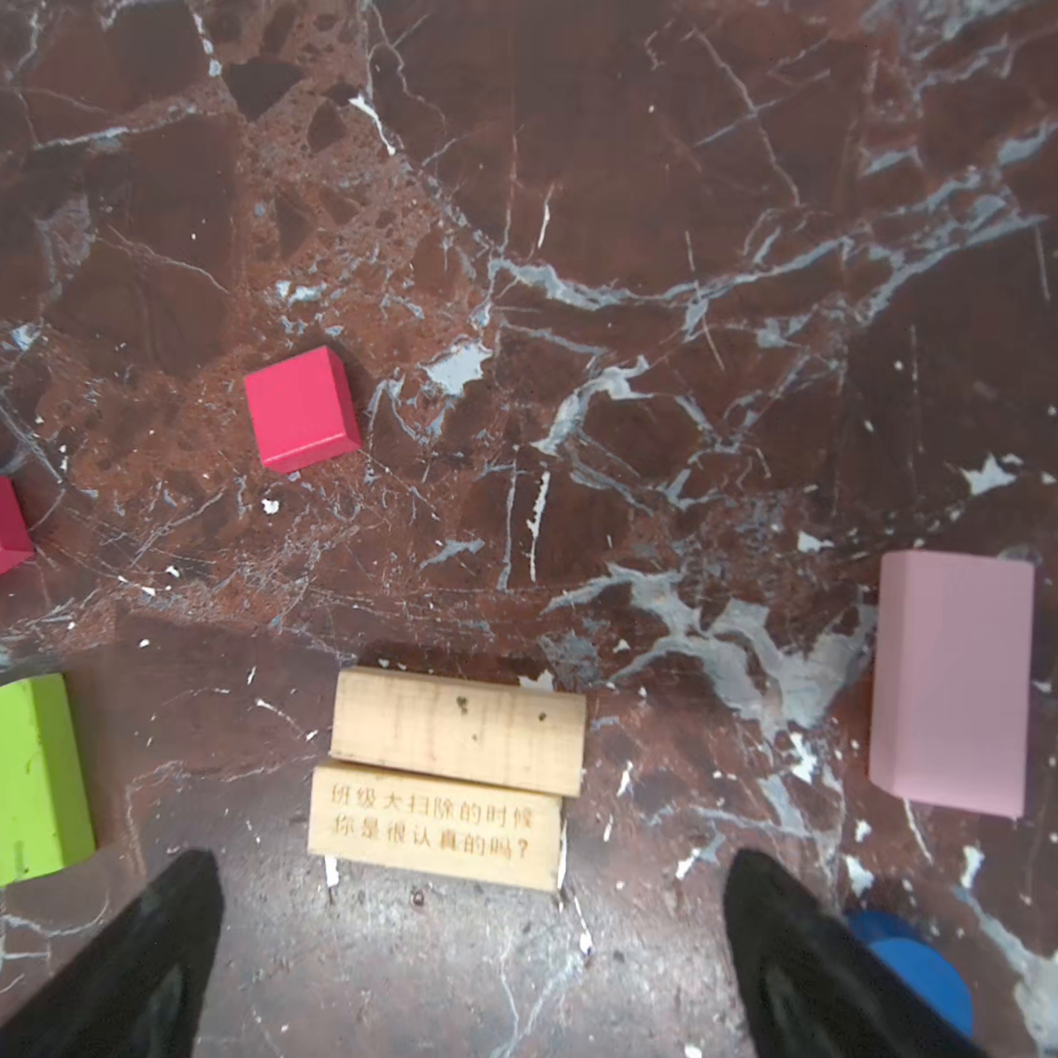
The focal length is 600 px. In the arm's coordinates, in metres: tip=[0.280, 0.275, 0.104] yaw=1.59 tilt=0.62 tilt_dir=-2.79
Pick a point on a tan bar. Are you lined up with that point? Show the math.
Tan bar: pixel (497, 734)
Spot straight below the gripper: (523, 759)
Error right in the image ≈ -0.007 m
Error up in the image ≈ 0.006 m
Image right, in the arm's axes = (cos(yaw), sin(yaw)) = (cos(1.59), sin(1.59)) = (-0.019, 1.000)
Image up, in the arm's axes = (-sin(yaw), cos(yaw)) = (-1.000, -0.019)
Move = error right × image right + error up × image up = -0.007 × (-0.019, 1.000) + 0.006 × (-1.000, -0.019) = (-0.006, -0.007) m
Target = tip + move = (0.280, 0.275) + (-0.006, -0.007) = (0.274, 0.268) m
Distance to move = √((-0.006)² + (-0.007)²) = 0.009 m
Lined up (within 0.02 m)? 0.009 < 0.02, so yes
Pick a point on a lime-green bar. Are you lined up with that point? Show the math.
Lime-green bar: pixel (18, 722)
Spot straight below the gripper: (523, 759)
Error right in the image ≈ -0.170 m
Error up in the image ≈ 0.004 m
Image right, in the arm's axes = (cos(yaw), sin(yaw)) = (cos(1.59), sin(1.59)) = (-0.019, 1.000)
Image up, in the arm's axes = (-sin(yaw), cos(yaw)) = (-1.000, -0.019)
Move = error right × image right + error up × image up = -0.170 × (-0.019, 1.000) + 0.004 × (-1.000, -0.019) = (-0.001, -0.170) m
Target = tip + move = (0.280, 0.275) + (-0.001, -0.170) = (0.279, 0.105) m
Distance to move = √((-0.001)² + (-0.170)²) = 0.170 m
Lined up (within 0.02 m)? 0.170 ≥ 0.02, so no
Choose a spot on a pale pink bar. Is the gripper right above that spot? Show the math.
Pale pink bar: pixel (952, 667)
Spot straight below the gripper: (523, 759)
Error right in the image ≈ 0.111 m
Error up in the image ≈ 0.025 m
Image right, in the arm's axes = (cos(yaw), sin(yaw)) = (cos(1.59), sin(1.59)) = (-0.019, 1.000)
Image up, in the arm's axes = (-sin(yaw), cos(yaw)) = (-1.000, -0.019)
Move = error right × image right + error up × image up = 0.111 × (-0.019, 1.000) + 0.025 × (-1.000, -0.019) = (-0.027, 0.111) m
Target = tip + move = (0.280, 0.275) + (-0.027, 0.111) = (0.253, 0.386) m
Distance to move = √((-0.027)² + 0.111²) = 0.114 m
Lined up (within 0.02 m)? 0.114 ≥ 0.02, so no
